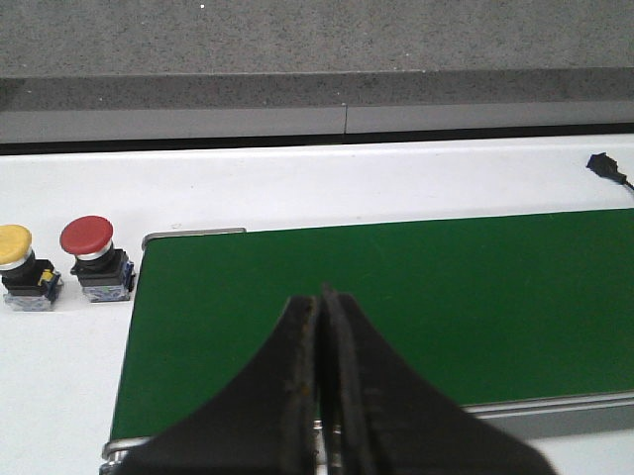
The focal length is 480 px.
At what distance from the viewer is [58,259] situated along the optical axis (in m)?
0.45

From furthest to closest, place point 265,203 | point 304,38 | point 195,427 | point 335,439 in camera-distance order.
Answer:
point 304,38 > point 265,203 > point 335,439 > point 195,427

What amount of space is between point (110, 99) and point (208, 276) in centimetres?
25.8

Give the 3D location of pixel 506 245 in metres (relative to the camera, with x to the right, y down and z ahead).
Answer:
(0.147, 0.024, 0.381)

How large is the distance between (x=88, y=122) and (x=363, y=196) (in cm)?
30.5

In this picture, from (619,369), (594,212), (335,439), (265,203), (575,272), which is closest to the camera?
(335,439)

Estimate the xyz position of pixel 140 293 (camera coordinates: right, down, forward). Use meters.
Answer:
(-0.126, 0.055, 0.346)

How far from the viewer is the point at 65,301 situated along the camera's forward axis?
0.41 metres

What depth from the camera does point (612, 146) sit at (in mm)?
571

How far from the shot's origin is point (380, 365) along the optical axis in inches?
3.24

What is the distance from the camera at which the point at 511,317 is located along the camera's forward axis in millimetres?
338

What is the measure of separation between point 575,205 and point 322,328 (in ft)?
1.55

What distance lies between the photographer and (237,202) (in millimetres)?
501

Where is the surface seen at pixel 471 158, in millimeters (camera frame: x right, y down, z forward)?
(174, -65, 555)

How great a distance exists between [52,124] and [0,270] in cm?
22.0

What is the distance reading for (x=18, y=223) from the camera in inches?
18.72

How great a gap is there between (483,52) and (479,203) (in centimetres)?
16.4

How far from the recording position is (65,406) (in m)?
0.35

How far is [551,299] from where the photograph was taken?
348mm

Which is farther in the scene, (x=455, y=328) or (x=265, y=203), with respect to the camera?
(x=265, y=203)

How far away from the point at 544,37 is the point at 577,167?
152 mm

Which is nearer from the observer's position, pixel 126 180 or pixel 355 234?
pixel 355 234

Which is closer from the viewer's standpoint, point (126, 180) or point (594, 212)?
point (594, 212)
